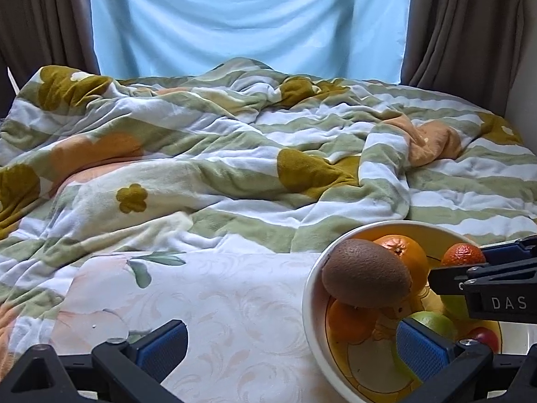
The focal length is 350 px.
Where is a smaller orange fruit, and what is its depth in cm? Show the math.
Pixel: (350, 323)
Edge pixels: (326, 317), (373, 329)
Size in the image = √((373 - 326)² + (329 - 317)²) = 49 px
Physical size ≈ 3.7 cm
Depth = focal length · physical size / size in the image = 350 · 3.7 / 49 = 26.4 cm
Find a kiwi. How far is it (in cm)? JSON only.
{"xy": [362, 273], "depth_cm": 22.1}
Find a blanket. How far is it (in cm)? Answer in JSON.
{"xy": [244, 156], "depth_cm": 68.2}
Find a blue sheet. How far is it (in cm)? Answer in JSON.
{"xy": [316, 3], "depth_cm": 109.2}
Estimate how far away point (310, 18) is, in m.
1.137
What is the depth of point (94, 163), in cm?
68.6
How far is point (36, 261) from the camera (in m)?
0.527
